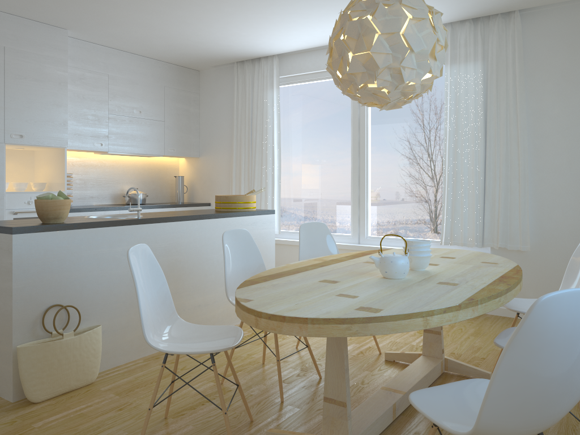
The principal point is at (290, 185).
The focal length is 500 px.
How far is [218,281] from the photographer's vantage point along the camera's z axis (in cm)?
405

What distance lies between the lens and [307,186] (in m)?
5.82

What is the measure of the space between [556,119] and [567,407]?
3.39 m

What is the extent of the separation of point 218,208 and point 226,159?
6.46ft

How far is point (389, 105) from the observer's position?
2.65 m

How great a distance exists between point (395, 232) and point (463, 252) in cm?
183

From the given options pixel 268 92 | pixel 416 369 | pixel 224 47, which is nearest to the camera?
pixel 416 369

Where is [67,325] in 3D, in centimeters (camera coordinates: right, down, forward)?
(-131, 82, 295)

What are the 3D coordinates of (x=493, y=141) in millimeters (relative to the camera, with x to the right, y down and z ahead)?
(1829, -395, 4502)

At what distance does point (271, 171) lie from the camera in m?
5.94

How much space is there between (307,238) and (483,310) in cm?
185

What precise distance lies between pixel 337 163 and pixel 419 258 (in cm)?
305

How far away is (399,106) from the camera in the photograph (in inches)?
107

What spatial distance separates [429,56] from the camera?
2477 mm

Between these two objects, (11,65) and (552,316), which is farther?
(11,65)

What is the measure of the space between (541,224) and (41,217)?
391 centimetres

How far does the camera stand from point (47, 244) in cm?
288

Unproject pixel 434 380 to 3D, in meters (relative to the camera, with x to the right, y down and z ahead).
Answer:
(0.87, 1.17, 3.02)

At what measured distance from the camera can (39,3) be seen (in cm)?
419

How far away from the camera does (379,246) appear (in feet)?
17.2

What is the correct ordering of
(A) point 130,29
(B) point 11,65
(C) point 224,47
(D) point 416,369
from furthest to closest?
(C) point 224,47, (A) point 130,29, (B) point 11,65, (D) point 416,369

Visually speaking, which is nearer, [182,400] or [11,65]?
[182,400]

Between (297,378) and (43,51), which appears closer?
(297,378)
